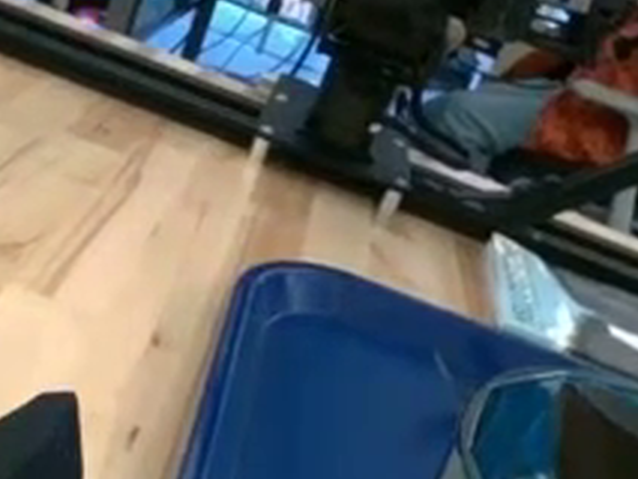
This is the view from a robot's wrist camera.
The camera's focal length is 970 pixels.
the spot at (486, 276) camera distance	70.1 cm.
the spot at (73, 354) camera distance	41.1 cm.
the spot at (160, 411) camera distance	39.8 cm.
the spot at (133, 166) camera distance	63.5 cm.
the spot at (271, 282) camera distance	51.6 cm.
